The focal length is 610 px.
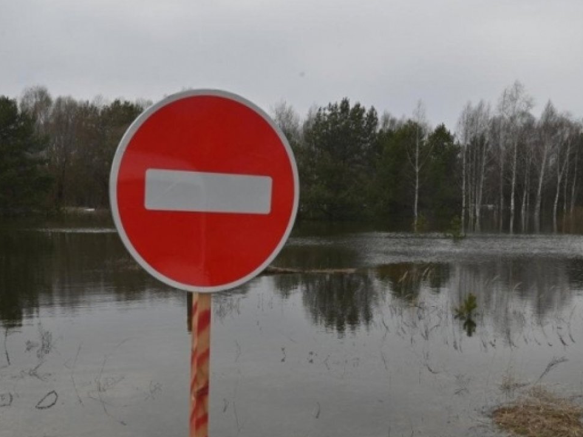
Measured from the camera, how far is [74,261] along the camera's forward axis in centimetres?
1793

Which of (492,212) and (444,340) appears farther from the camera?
(492,212)

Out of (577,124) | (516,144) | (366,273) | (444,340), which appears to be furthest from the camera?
(577,124)

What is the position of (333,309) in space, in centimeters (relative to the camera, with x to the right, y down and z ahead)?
(78, 168, 1121)

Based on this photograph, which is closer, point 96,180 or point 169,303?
point 169,303

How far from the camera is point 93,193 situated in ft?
189

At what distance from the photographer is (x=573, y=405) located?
5653 millimetres

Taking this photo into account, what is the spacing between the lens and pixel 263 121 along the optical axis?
232 cm

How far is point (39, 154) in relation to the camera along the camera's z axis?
4881cm

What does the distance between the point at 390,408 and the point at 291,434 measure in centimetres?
112

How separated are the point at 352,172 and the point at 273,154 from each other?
4518cm

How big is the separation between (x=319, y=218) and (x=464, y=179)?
18537 millimetres

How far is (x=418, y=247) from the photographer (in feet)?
80.6

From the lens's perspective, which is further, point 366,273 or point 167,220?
point 366,273

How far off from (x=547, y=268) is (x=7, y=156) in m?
36.7

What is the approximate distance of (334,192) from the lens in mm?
43203

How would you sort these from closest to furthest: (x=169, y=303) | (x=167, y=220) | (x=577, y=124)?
(x=167, y=220) < (x=169, y=303) < (x=577, y=124)

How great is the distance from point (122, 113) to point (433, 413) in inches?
2222

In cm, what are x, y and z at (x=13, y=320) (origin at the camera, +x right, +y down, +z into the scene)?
(-444, 163, 979)

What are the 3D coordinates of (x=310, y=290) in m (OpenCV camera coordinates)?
(0.41, 1.60, 13.48)

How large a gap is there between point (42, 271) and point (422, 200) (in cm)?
4152

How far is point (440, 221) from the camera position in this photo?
4847 centimetres

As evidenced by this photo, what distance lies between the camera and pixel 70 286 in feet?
43.7
